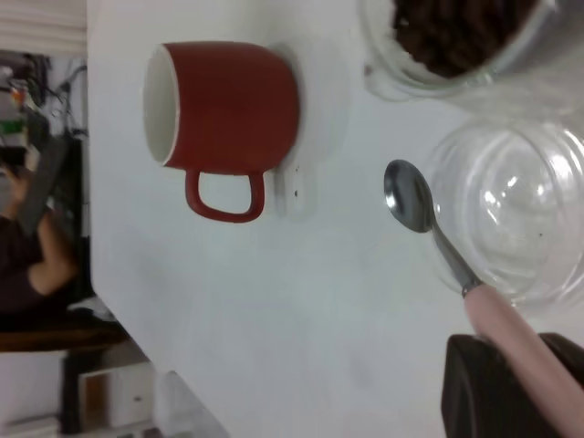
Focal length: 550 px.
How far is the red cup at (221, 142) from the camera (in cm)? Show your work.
Real size ≈ 11.8 cm
Edges: (221, 42), (221, 220)
Size in pixels = 220 - 42 = 178 px
Distance from the camera = focal length · real size / size in pixels = 550 · 11.8 / 178 = 36.5 cm
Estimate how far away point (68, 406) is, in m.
3.158
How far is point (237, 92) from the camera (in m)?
0.351
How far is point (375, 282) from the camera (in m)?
0.327
